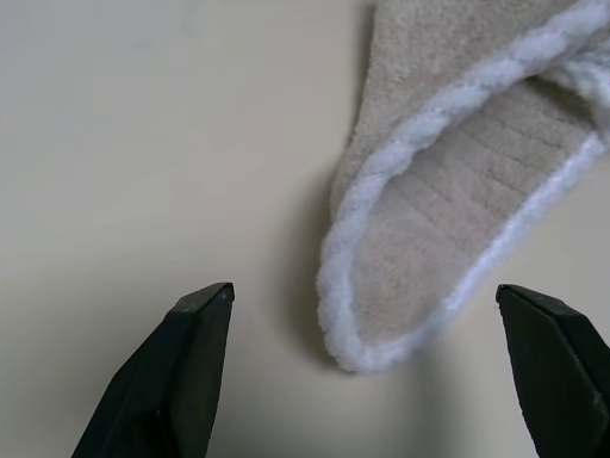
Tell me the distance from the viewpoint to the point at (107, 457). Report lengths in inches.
It's 2.6 in away.
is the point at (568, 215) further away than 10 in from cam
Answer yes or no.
no
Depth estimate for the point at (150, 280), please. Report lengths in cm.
The point at (150, 280) sits about 15.8 cm away.
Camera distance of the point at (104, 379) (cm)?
Estimated at 13.7 cm.
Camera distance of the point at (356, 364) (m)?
0.146 m, roughly.
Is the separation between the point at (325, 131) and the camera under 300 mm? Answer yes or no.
yes
